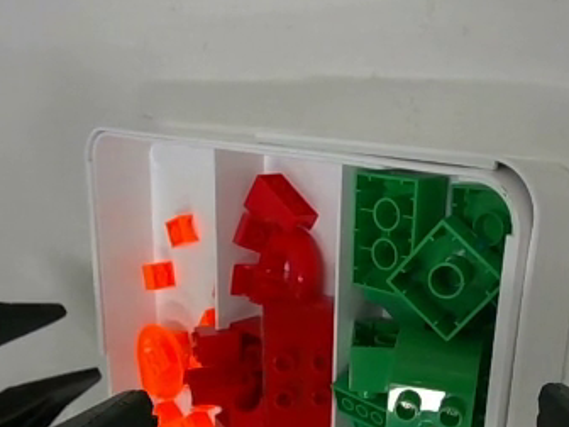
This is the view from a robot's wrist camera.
**Question:** Give the depth of the green brick @ x=449, y=280 relative to the camera.
**Answer:** 24.5 centimetres

**Question:** Measure the sideways offset of the green brick @ x=449, y=280 from the jaws.
**Answer:** Right by 3.6 centimetres

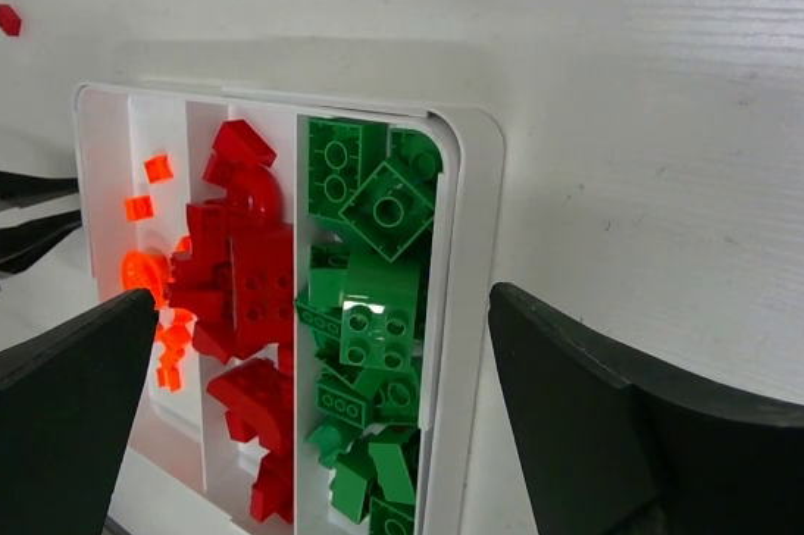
**Question:** Give the depth of the green brick @ x=346, y=149 relative to the camera.
**Answer:** 26.8 centimetres

**Question:** Measure the sideways offset of the green brick @ x=346, y=149 from the jaws.
**Answer:** Right by 0.8 centimetres

